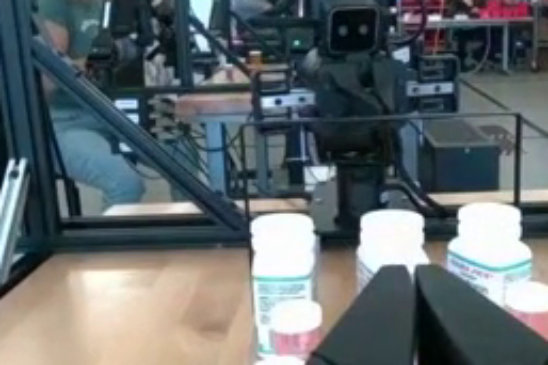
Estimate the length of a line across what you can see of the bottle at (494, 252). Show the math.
Real span ≈ 5.1 cm
Opposite edges: (455, 240), (532, 264)
Span in the image = sqrt((532 - 455)^2 + (264 - 240)^2) = 81 px
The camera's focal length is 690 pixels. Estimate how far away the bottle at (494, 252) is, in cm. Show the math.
Depth = focal length * real span / span in the image = 690 * 5.1 / 81 = 43.4 cm
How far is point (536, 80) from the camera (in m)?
5.504
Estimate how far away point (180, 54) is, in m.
2.229
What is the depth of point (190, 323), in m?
0.587
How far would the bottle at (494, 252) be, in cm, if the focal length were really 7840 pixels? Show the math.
Depth = focal length * real span / span in the image = 7840 * 5.1 / 81 = 493.6 cm
